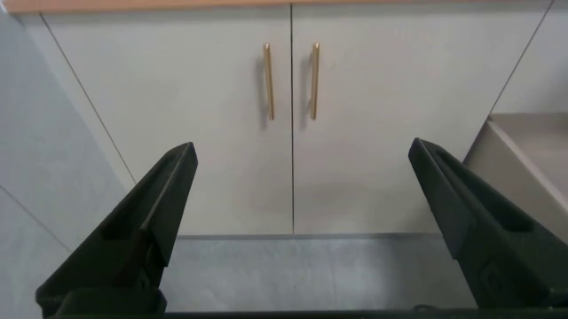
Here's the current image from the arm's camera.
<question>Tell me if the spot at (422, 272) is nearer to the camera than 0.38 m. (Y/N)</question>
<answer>N.</answer>
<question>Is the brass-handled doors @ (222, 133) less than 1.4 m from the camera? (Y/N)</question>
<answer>Y.</answer>
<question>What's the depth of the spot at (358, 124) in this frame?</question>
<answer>0.588 m.</answer>
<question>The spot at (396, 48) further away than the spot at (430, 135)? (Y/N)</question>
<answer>N.</answer>
